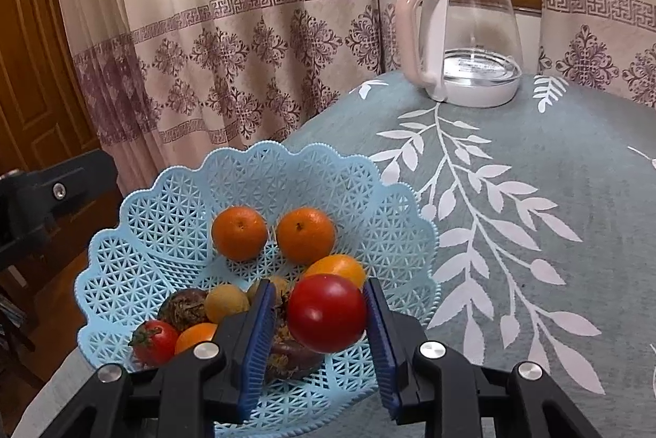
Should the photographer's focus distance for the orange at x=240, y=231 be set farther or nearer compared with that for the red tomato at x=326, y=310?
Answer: farther
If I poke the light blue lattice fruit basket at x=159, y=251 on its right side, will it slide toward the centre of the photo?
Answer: no
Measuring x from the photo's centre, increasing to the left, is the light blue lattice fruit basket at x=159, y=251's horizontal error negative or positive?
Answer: positive
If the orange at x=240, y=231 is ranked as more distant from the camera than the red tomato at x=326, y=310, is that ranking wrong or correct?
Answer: correct
